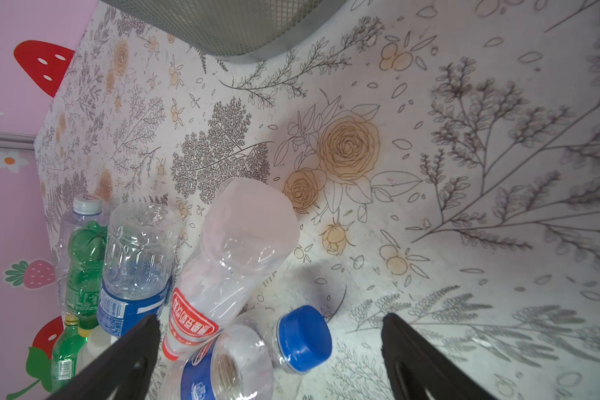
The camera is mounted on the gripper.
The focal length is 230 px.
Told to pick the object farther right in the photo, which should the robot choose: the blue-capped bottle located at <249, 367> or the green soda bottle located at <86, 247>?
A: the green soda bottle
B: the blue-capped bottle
B
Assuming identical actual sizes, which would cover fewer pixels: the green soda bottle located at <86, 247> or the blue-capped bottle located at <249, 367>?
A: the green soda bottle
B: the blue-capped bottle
A
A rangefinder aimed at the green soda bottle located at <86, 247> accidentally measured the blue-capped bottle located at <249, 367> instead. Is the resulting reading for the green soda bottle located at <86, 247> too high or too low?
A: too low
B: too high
A
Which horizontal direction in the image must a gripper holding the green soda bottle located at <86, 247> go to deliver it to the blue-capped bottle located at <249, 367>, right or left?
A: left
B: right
B
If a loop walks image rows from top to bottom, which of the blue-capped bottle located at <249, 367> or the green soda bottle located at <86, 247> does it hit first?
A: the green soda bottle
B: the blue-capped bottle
A
